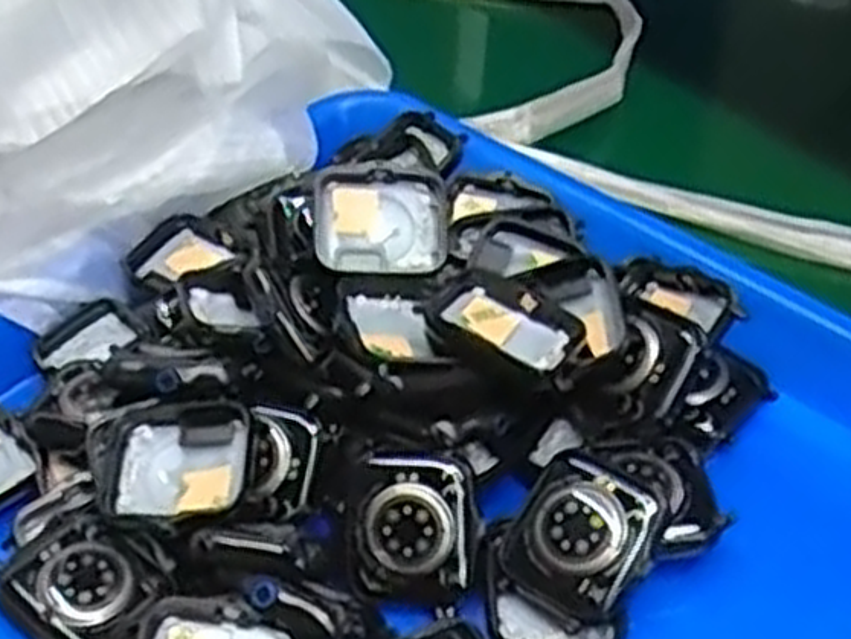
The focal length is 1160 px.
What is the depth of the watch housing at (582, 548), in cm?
31.6
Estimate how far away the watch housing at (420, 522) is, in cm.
32.5
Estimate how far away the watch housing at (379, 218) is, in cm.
37.6
